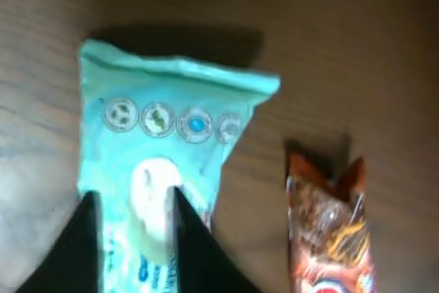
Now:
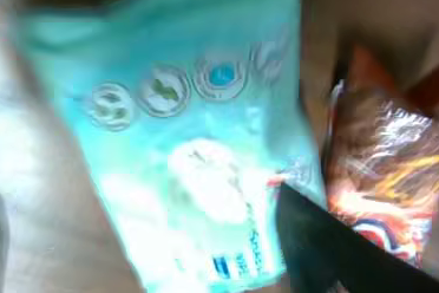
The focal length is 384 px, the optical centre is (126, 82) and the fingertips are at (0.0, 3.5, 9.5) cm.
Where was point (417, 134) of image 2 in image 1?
[337, 211]
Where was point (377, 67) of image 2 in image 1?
[307, 165]
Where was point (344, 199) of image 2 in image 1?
[305, 262]
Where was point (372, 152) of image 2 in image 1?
[314, 226]
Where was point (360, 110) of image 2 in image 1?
[302, 195]
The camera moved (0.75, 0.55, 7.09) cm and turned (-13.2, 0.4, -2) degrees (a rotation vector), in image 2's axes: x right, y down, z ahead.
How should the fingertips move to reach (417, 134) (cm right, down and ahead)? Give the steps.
Same point in image 1: (337, 211)
Lens distortion: small
Without the rotation = (337, 211) rotated by (13.2, -0.4, 2) degrees = (320, 125)
Shift in x = 320 - 417 = -97 px
Pixels from centre = 320 - 126 = 194 px
Depth = (focal length * move right - pixels from centre * move ahead) / shift = (384 * 0.75 - 194 * 7.09) / (-97) = (288 - 1375.46) / (-97) = -1087.46 / (-97) = 11.2 cm
Right of the camera = (x - centre x) * depth / focal length = (417 - 126) * 11.2 / 384 = 8.5 cm
Down from the camera = (y - centre y) * depth / focal length = (134 - 82) * 11.2 / 384 = 1.5 cm
From the fingertips = (right, down, depth) - fingertips = (8.5, 1.5, 11.2) - (0.0, 3.5, 9.5) = (8.5, -2.0, 1.7) cm
Between the fingers? no
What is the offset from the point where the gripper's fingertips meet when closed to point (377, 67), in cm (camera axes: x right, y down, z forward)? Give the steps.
Same point in image 1: (307, 165)
Lens distortion: small
Without the rotation = (307, 165) rotated by (13.2, -0.4, 2) degrees = (298, 81)
Shift in x = 298 - 377 = -79 px
Pixels from centre = 298 - 126 = 172 px
Depth = (focal length * move right - pixels from centre * move ahead) / shift = (384 * 0.75 - 172 * 7.09) / (-79) = (288 - 1219.48) / (-79) = -931.48 / (-79) = 11.8 cm
Right of the camera = (x - centre x) * depth / focal length = (377 - 126) * 11.8 / 384 = 7.7 cm
Down from the camera = (y - centre y) * depth / focal length = (67 - 82) * 11.8 / 384 = -0.5 cm
From the fingertips = (right, down, depth) - fingertips = (7.7, -0.5, 11.8) - (0.0, 3.5, 9.5) = (7.7, -4.0, 2.3) cm
Between the fingers? no
